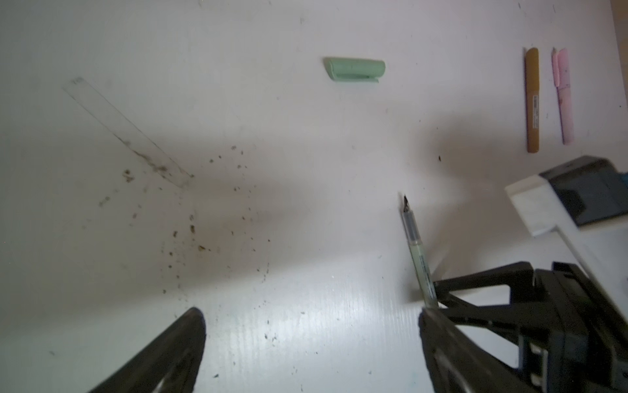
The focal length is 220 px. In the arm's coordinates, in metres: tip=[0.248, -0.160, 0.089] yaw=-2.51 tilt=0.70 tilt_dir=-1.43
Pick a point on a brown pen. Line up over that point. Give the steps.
Brown pen: pixel (533, 84)
Where the gripper would land: (272, 282)
Error right in the picture ~ 0.347 m
Error up in the picture ~ 0.221 m
Picture right, in the arm's axes = (cos(yaw), sin(yaw)) = (cos(-2.51), sin(-2.51)) = (-0.807, -0.590)
Picture up, in the arm's axes = (-sin(yaw), cos(yaw)) = (0.590, -0.807)
Move = error right * picture right + error up * picture up = 0.347 * (-0.807, -0.590) + 0.221 * (0.590, -0.807) = (-0.150, -0.383) m
Goal = tip + move = (0.248, -0.160) + (-0.150, -0.383) = (0.098, -0.543) m
Length of the move = sqrt((-0.150)**2 + (-0.383)**2) = 0.411 m
Lined up before moving (within 0.02 m)? 0.411 >= 0.02, so no
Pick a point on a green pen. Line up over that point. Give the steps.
Green pen: pixel (415, 243)
Where the gripper would land: (272, 282)
Error right in the picture ~ 0.139 m
Error up in the picture ~ 0.024 m
Picture right, in the arm's axes = (cos(yaw), sin(yaw)) = (cos(-2.51), sin(-2.51)) = (-0.807, -0.590)
Picture up, in the arm's axes = (-sin(yaw), cos(yaw)) = (0.590, -0.807)
Move = error right * picture right + error up * picture up = 0.139 * (-0.807, -0.590) + 0.024 * (0.590, -0.807) = (-0.098, -0.101) m
Goal = tip + move = (0.248, -0.160) + (-0.098, -0.101) = (0.150, -0.261) m
Length of the move = sqrt((-0.098)**2 + (-0.101)**2) = 0.141 m
Lined up before moving (within 0.02 m)? 0.141 >= 0.02, so no
